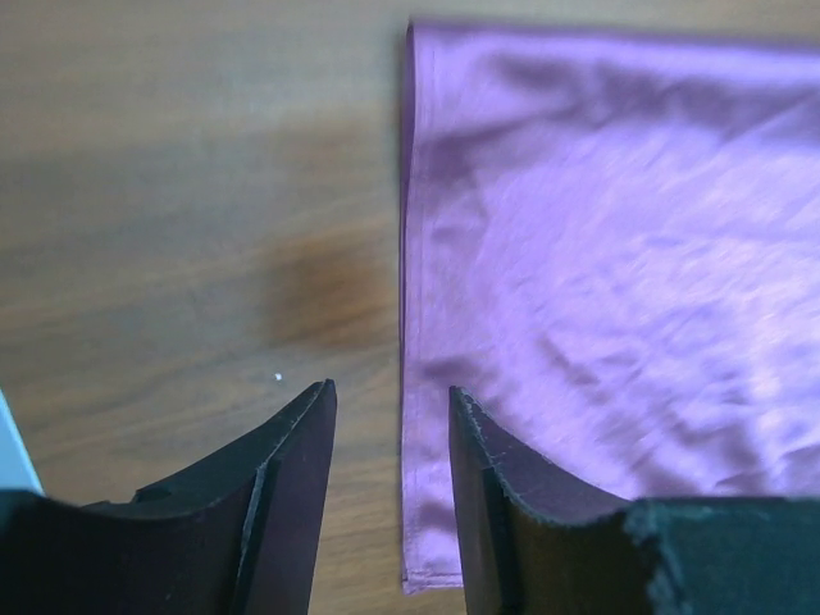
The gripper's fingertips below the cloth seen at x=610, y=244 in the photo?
Yes.
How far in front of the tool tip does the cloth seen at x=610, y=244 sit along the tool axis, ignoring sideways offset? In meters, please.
Along the gripper's pointing direction, the cloth seen at x=610, y=244 lies ahead of the fingertips by 0.074 meters.
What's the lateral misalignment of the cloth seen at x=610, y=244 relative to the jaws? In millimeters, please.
The left/right displacement of the cloth seen at x=610, y=244 relative to the tool tip is 87 millimeters right.
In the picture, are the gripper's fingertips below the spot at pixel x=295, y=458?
No.
